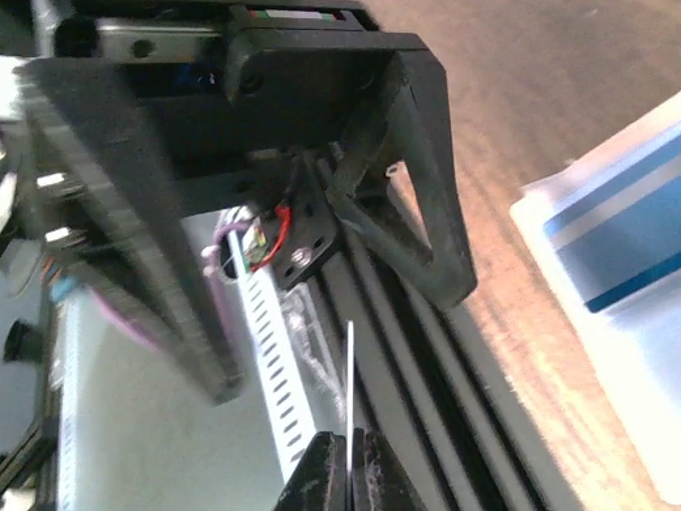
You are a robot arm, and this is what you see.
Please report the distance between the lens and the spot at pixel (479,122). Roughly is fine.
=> Maybe 0.33 m.
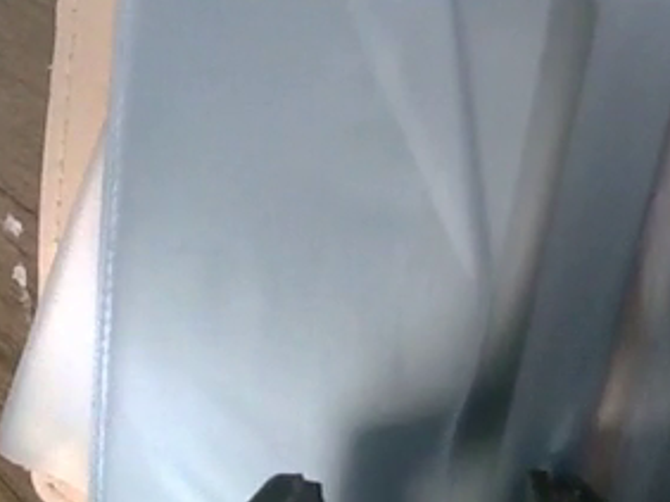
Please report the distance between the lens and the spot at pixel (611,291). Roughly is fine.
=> Maybe 0.08 m.
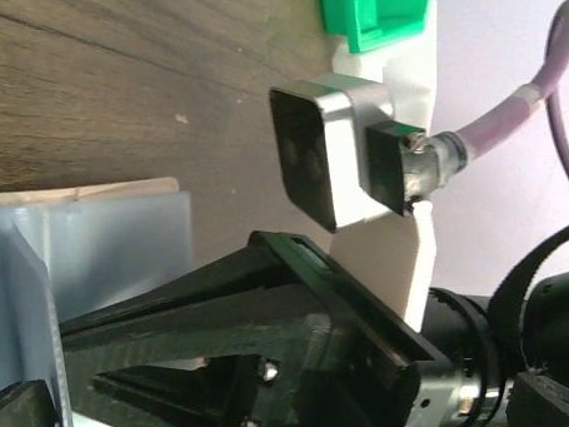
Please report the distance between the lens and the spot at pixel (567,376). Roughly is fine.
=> Maybe 0.16 m.
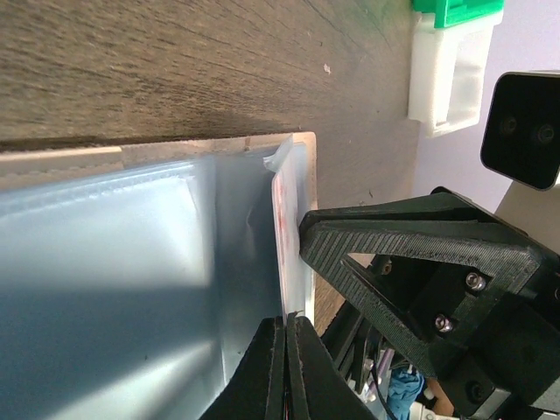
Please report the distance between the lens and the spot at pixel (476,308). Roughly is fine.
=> Maybe 0.12 m.
